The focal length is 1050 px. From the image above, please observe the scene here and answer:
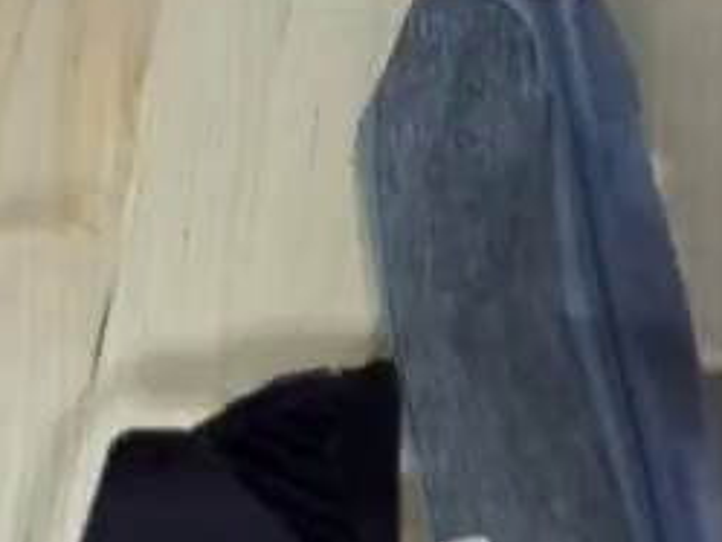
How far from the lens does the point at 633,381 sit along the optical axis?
25.2cm

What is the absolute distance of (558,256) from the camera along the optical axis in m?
0.26

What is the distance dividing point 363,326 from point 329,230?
0.115ft

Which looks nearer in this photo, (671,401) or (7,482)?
(671,401)

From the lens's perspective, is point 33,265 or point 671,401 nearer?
point 671,401

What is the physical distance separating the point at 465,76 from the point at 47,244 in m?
0.15

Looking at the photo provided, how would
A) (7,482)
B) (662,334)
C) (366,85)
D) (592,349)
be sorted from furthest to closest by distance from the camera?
1. (366,85)
2. (7,482)
3. (662,334)
4. (592,349)

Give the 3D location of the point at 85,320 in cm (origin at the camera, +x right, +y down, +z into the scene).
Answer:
(-9.2, 1.7, 35.6)

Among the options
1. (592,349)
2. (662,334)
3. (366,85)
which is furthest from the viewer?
(366,85)

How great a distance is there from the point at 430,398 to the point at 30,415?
0.14 meters

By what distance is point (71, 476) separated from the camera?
1.132ft

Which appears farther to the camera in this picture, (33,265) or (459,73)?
(33,265)

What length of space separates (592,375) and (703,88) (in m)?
0.16

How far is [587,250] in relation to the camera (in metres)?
0.26

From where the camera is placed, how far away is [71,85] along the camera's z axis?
1.230ft

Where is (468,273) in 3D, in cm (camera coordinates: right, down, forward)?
(3.0, 0.1, 29.0)

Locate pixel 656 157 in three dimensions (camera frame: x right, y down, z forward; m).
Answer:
(0.101, -0.039, 0.359)

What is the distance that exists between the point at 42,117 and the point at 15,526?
0.14 meters

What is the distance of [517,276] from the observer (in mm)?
273

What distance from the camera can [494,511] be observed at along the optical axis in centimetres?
27.6

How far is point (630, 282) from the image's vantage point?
0.27 metres

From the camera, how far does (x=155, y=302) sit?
1.169ft

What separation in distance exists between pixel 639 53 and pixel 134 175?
180 mm
